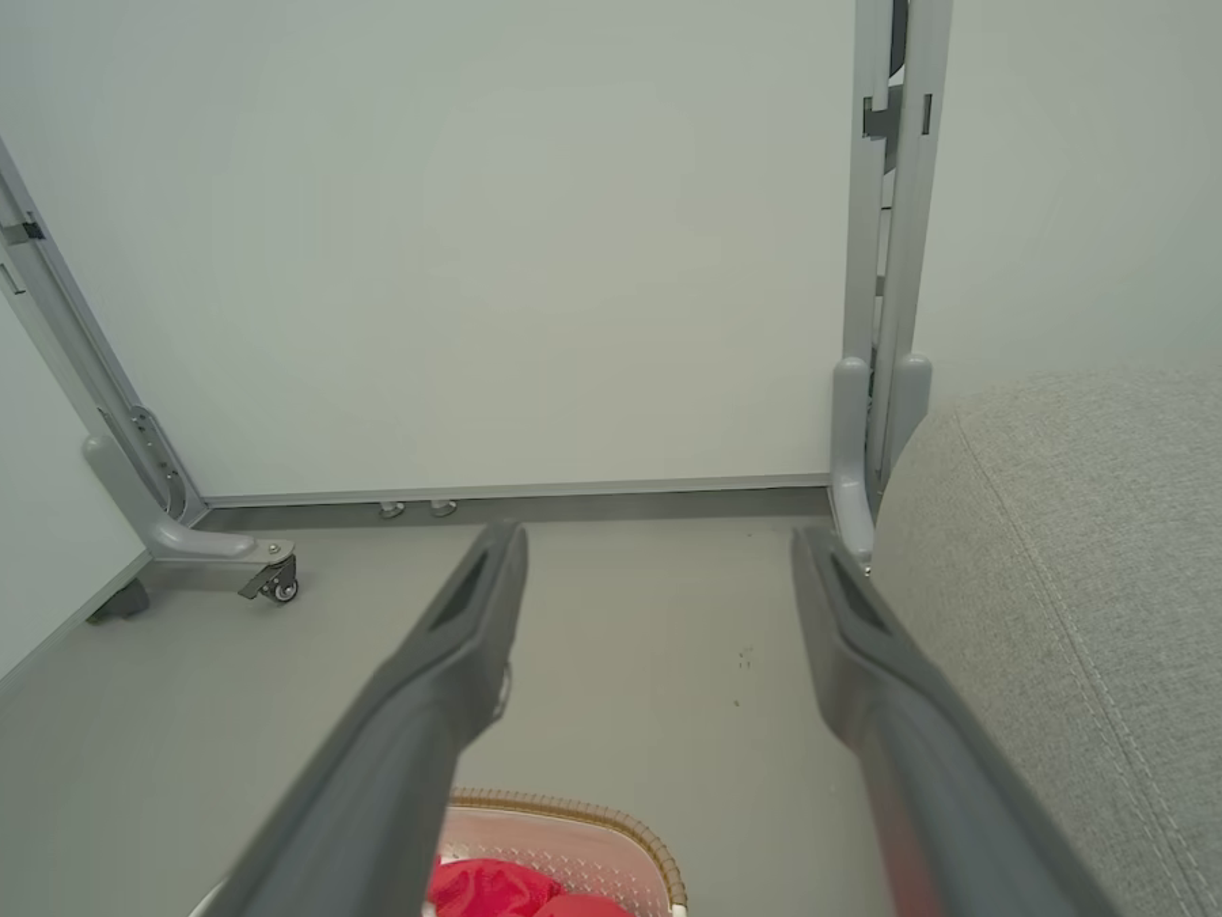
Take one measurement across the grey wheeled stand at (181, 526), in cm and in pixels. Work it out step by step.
Physical size ≈ 28.4 cm
Edges: (99, 479), (297, 594)
Size in pixels = √((297 − 99)² + (594 − 479)²) = 229 px
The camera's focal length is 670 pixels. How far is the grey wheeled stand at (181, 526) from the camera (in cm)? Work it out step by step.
Depth = focal length × physical size ÷ size in pixels = 670 × 28.4 ÷ 229 = 83.1 cm
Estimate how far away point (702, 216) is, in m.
0.708
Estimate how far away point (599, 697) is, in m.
0.706
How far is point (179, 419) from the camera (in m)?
0.936
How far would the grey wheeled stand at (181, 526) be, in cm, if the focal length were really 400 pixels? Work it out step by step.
Depth = focal length × physical size ÷ size in pixels = 400 × 28.4 ÷ 229 = 49.6 cm
